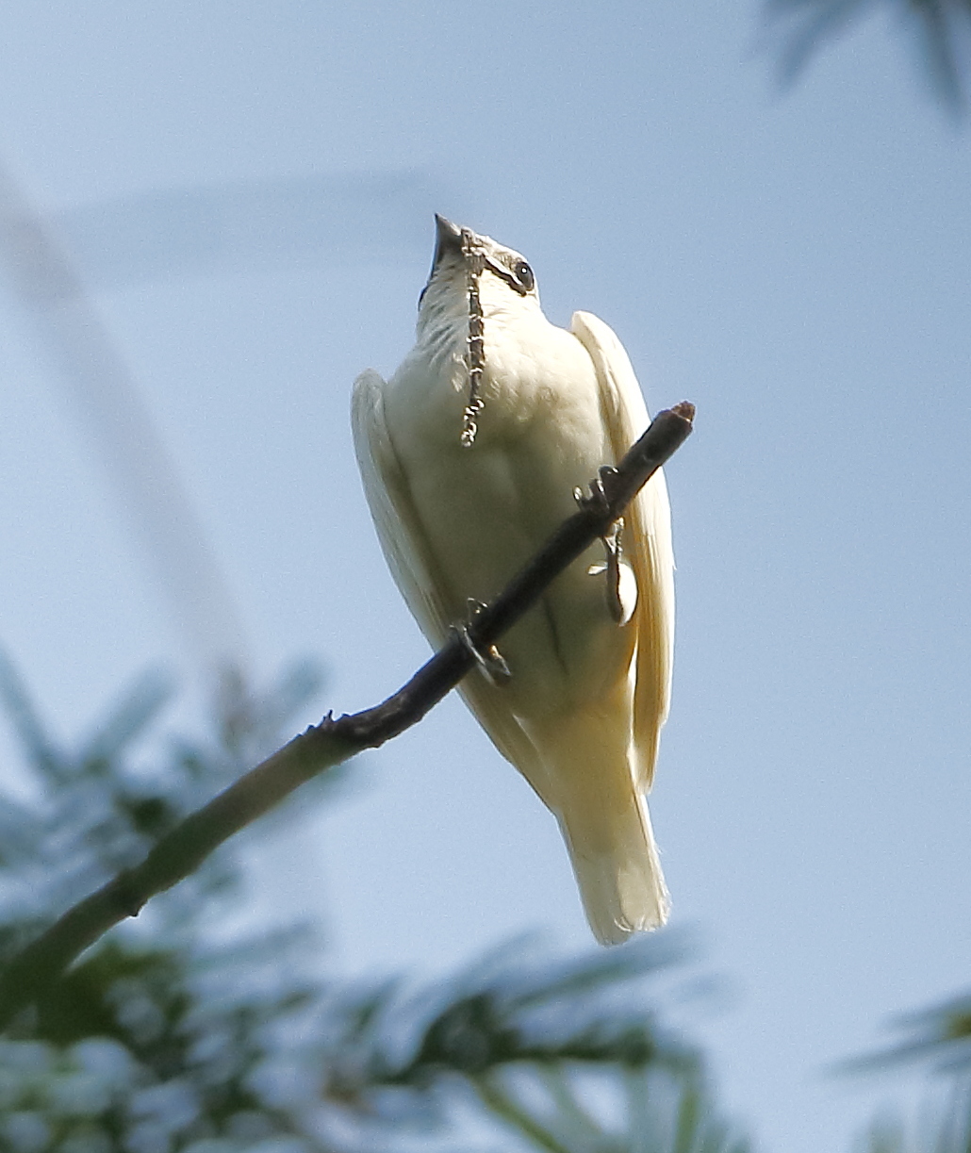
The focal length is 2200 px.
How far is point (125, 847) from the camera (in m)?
0.348
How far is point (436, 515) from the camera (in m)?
0.740
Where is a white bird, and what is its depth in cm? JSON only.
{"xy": [501, 517], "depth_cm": 72.6}
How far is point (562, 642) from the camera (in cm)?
74.2
